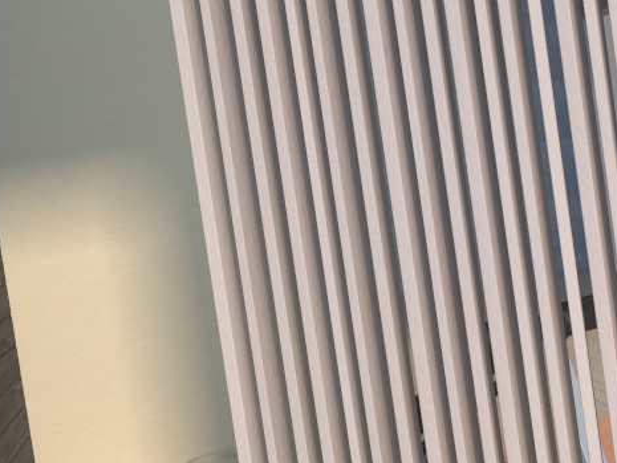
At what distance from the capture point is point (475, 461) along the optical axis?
1.35 m

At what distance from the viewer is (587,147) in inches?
52.0

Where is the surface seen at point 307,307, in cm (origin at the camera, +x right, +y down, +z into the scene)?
(0, 8, 130)

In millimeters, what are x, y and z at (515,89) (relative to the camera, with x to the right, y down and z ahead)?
(226, -155, 1315)

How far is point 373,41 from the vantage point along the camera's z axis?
1.30m

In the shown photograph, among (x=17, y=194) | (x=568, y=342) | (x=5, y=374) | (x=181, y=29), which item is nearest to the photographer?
(x=181, y=29)

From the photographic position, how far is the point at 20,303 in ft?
15.6

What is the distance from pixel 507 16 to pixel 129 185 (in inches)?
142

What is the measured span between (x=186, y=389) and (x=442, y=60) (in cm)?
367

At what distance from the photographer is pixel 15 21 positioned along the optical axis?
15.5 feet

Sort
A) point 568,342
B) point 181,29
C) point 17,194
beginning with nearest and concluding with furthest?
point 181,29 → point 17,194 → point 568,342

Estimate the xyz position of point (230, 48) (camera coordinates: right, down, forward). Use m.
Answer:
(-0.09, -0.20, 1.31)

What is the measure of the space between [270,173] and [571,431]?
45 cm

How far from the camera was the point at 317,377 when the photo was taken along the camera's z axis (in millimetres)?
1306

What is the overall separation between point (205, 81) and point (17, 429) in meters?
3.50

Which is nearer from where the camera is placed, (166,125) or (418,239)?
(418,239)

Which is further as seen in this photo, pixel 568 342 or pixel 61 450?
pixel 568 342

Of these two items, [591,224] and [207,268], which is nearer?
[591,224]

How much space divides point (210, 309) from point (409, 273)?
3.57 meters

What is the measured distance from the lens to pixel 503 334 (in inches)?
52.0

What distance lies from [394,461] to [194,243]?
352 cm

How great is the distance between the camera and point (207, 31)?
50.5 inches

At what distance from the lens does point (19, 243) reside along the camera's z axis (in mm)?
4749
